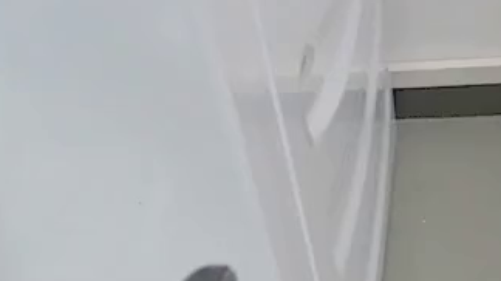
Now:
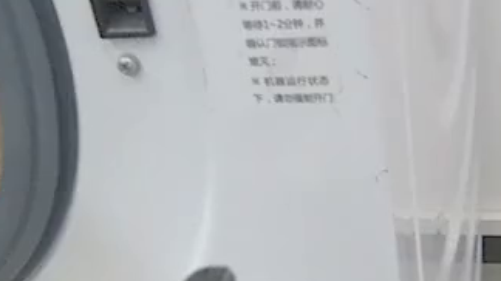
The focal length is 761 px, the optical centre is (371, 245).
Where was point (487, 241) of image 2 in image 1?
[398, 94]
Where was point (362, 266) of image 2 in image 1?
[180, 80]
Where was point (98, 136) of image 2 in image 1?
out of view
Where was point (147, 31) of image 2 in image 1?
out of view
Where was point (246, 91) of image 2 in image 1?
out of view
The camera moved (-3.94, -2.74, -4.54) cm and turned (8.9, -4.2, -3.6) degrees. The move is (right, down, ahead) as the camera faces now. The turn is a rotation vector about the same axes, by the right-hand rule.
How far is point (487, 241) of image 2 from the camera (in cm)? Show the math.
Same point in image 1: (398, 94)
Lens distortion: small
Corrected for the turn = (398, 94) rotated by (-8.9, 4.2, 3.6) degrees = (459, 217)
Disparity in x = 459 - 487 = -28 px
Pixels from centre = 459 - 371 = 88 px
Depth = (focal length * move right - pixels from centre * move ahead) / disparity = (761 * (-3.94) - 88 * (-4.54)) / (-28) = (-2998.34 - (-399.52)) / (-28) = -2598.82 / (-28) = 92.8 cm
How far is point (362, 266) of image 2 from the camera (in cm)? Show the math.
Same point in image 1: (180, 80)
Lens distortion: small
Corrected for the turn = (180, 80) rotated by (-8.9, 4.2, 3.6) degrees = (249, 193)
Disparity in x = 249 - 362 = -113 px
Pixels from centre = 249 - 371 = -122 px
Depth = (focal length * move right - pixels from centre * move ahead) / disparity = (761 * (-3.94) - (-122) * (-4.54)) / (-113) = (-2998.34 - 553.88) / (-113) = -3552.22 / (-113) = 31.4 cm
